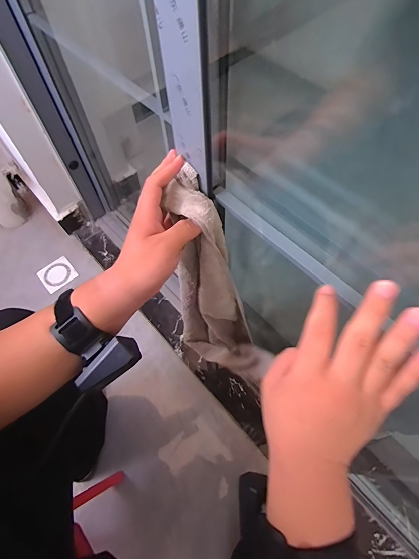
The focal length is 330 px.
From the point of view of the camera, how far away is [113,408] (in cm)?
84.7

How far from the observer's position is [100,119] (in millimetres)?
1141

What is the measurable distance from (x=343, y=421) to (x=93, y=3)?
103.1cm

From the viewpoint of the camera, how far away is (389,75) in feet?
6.786

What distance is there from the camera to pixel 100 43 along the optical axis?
0.898m

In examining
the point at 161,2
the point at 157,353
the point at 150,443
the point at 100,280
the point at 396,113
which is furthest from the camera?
the point at 396,113

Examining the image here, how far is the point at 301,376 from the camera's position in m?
0.254

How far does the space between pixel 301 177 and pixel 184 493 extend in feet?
2.321

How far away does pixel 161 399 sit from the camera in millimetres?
853

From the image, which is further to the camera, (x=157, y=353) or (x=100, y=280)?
(x=157, y=353)

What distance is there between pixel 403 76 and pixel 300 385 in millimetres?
2540

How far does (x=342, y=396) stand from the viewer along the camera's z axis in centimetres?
24.2

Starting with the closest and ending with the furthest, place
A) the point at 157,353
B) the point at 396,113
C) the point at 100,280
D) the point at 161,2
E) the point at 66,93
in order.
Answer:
the point at 161,2 → the point at 100,280 → the point at 66,93 → the point at 157,353 → the point at 396,113

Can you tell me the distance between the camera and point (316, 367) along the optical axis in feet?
0.811

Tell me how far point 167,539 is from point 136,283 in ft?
2.099

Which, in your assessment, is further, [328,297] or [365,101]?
[365,101]

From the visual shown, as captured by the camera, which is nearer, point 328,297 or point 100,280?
point 328,297

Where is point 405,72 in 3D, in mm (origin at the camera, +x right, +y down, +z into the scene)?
(1229, -1302, 2046)

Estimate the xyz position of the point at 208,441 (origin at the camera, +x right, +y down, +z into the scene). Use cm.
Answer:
(-0.2, 38.8, 78.1)

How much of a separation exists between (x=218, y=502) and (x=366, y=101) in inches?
95.96

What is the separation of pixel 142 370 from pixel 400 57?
241.8 cm

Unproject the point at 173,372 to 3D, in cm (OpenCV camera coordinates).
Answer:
(-9.7, 24.9, 87.4)

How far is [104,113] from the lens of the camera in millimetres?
1134
